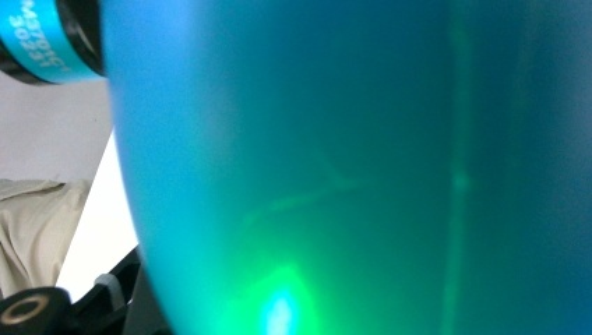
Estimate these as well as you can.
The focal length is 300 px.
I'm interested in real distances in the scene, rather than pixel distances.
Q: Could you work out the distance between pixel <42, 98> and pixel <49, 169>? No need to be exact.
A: Roughly 0.27 m.
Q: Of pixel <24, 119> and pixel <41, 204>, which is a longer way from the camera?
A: Pixel <24, 119>.
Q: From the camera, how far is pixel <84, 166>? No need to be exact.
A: Roughly 0.79 m.
